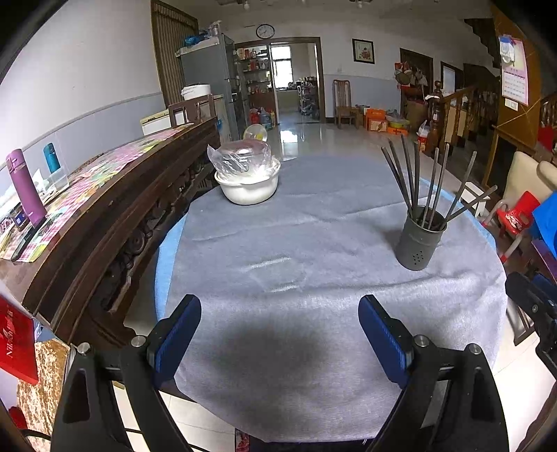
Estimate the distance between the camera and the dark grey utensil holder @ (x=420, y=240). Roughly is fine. It's roughly 295 mm from the lens.
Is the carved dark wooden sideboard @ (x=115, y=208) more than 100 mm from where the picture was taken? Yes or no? Yes
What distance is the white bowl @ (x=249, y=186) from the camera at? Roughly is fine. 499 mm, roughly.
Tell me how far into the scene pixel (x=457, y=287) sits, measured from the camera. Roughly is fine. Depth: 285 mm.
